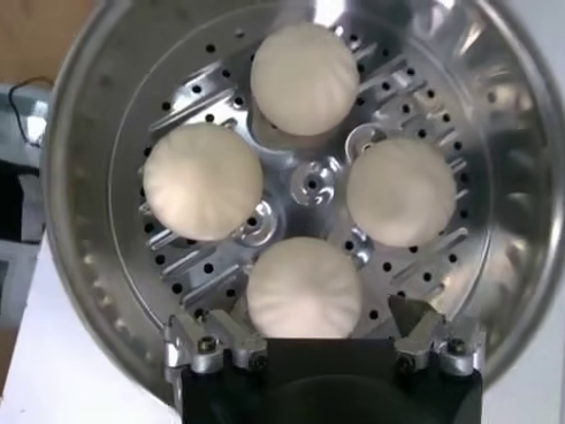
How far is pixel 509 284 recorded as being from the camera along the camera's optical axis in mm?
220

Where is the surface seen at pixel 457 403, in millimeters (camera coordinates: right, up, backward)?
(61, -66, -126)

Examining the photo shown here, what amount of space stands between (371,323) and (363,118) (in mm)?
150

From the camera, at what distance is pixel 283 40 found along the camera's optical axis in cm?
24.2

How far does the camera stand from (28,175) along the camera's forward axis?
86.8 cm

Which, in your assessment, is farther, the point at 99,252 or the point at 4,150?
the point at 4,150

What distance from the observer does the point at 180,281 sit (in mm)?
262

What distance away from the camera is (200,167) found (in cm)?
22.5

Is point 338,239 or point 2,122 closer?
point 338,239

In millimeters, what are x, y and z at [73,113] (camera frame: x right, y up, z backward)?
(-113, 53, -209)

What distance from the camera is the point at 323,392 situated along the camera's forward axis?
128mm

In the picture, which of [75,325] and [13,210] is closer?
[75,325]

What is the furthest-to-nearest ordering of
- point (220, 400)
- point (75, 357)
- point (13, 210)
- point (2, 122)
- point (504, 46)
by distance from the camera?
point (2, 122), point (13, 210), point (75, 357), point (504, 46), point (220, 400)

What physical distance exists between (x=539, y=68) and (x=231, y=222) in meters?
0.208

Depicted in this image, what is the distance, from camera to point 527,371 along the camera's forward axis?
41.0cm

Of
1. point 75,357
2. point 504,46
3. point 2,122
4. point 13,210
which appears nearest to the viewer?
point 504,46

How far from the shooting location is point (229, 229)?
0.239 metres

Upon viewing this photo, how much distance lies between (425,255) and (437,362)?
131mm

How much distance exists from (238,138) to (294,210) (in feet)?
0.212

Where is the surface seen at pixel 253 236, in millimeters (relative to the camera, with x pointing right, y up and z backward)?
(-20, -17, -267)

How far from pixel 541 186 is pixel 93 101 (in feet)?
0.892

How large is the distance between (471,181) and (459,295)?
0.280 ft

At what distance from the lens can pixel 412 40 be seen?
0.929 ft
